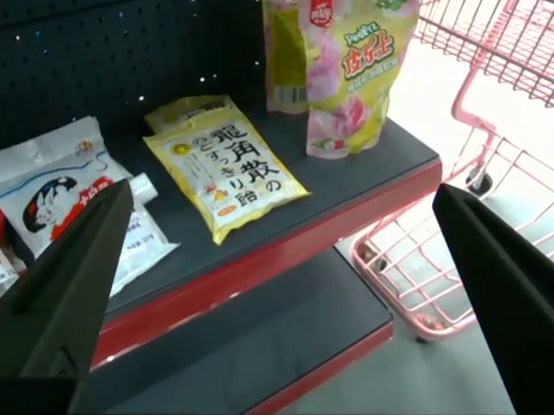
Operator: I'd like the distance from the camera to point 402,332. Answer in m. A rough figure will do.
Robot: Roughly 0.90 m.
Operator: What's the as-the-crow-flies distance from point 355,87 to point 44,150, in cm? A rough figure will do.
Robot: Roughly 37 cm.
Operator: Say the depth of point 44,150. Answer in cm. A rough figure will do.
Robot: Roughly 43 cm.
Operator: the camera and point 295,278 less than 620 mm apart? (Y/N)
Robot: N.
